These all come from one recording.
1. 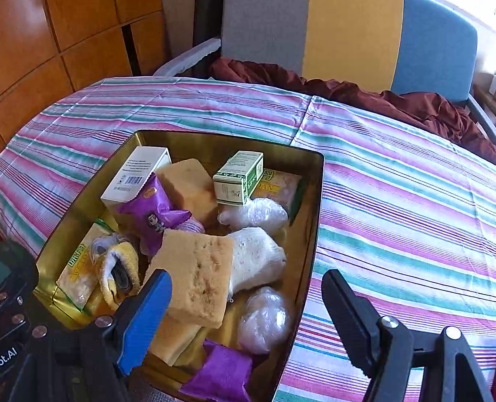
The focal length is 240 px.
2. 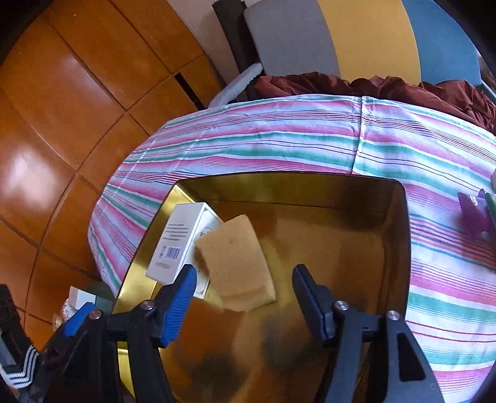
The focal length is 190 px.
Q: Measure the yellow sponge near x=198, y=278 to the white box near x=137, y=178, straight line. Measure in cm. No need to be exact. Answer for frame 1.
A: The distance separating the yellow sponge near x=198, y=278 and the white box near x=137, y=178 is roughly 16 centimeters.
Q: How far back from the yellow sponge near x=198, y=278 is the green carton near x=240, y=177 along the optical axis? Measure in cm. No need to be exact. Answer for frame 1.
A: The depth of the green carton near x=240, y=177 exceeds that of the yellow sponge near x=198, y=278 by 6 centimeters.
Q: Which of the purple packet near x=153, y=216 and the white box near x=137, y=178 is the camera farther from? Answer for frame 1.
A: Looking at the purple packet near x=153, y=216 and the white box near x=137, y=178, the one further back is the white box.
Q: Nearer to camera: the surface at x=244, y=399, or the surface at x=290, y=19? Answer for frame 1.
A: Measured from the camera, the closer of the surface at x=244, y=399 and the surface at x=290, y=19 is the surface at x=244, y=399.
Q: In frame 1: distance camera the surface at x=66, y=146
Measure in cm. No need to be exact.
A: Along the camera's viewing axis, the surface at x=66, y=146 is 42 centimeters out.
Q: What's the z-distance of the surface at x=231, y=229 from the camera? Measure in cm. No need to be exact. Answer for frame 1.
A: The z-distance from the camera to the surface at x=231, y=229 is 26 centimeters.
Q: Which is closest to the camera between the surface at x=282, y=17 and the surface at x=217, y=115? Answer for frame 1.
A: Depth-wise, of the surface at x=282, y=17 and the surface at x=217, y=115, the nearer is the surface at x=217, y=115.
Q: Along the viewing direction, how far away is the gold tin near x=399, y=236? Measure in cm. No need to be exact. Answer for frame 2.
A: The gold tin near x=399, y=236 is at a depth of 11 centimeters.
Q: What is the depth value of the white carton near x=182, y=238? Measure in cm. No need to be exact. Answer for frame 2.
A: From the lens, the white carton near x=182, y=238 is about 19 centimeters away.
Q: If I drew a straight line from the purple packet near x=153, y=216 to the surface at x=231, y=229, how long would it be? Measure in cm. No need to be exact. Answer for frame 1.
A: The segment joining the purple packet near x=153, y=216 and the surface at x=231, y=229 has a length of 8 centimeters.
